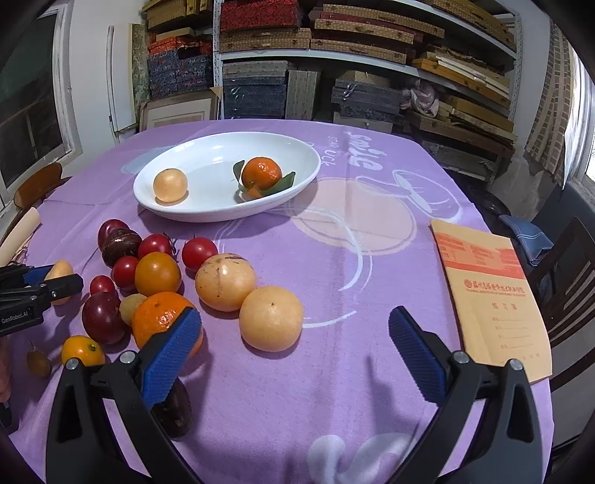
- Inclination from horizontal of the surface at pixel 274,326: 35°
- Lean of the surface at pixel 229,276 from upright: 59°
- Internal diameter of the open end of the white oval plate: 24.8 centimetres
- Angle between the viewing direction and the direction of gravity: 48°
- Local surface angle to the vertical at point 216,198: 89°
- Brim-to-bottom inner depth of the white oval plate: 2.9 centimetres
